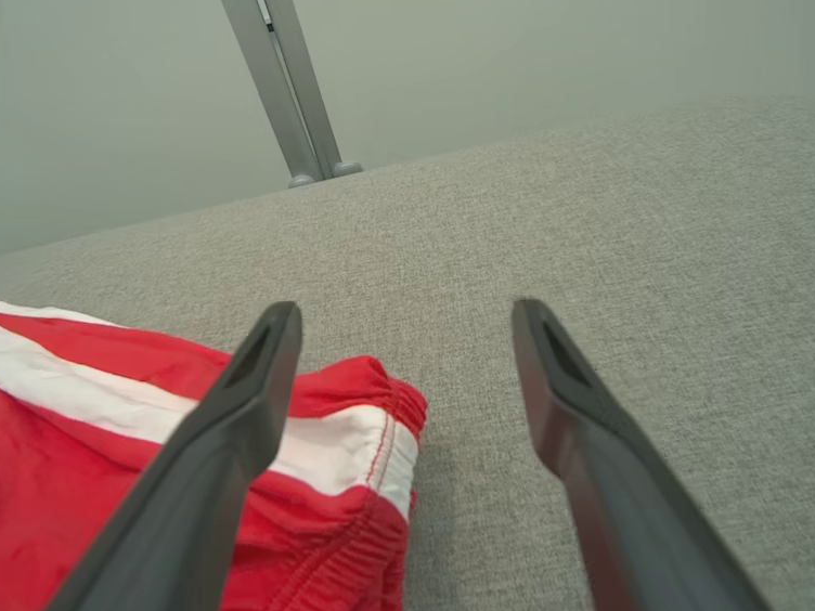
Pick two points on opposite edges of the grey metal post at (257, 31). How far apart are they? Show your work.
Actual size ≈ 6.9 cm
Endpoints: (237, 40), (296, 17)
Size in pixels = √((296 − 237)² + (40 − 17)²) = 63 px
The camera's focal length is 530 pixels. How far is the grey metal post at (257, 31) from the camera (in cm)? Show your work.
Depth = focal length × actual size ÷ size in pixels = 530 × 6.9 ÷ 63 = 58.0 cm
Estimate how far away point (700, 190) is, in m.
0.283
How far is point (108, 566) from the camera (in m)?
0.059
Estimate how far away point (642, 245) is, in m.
0.255
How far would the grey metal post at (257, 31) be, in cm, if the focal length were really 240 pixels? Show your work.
Depth = focal length × actual size ÷ size in pixels = 240 × 6.9 ÷ 63 = 26.3 cm
